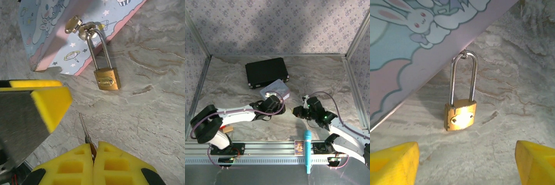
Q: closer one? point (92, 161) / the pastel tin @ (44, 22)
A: point (92, 161)
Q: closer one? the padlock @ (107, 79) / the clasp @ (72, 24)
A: the clasp
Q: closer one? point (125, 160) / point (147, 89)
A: point (125, 160)
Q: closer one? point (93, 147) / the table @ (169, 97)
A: point (93, 147)
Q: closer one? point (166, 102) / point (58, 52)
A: point (166, 102)
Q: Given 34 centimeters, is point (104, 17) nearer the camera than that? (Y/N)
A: Y
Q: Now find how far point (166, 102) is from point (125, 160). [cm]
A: 10.0 centimeters
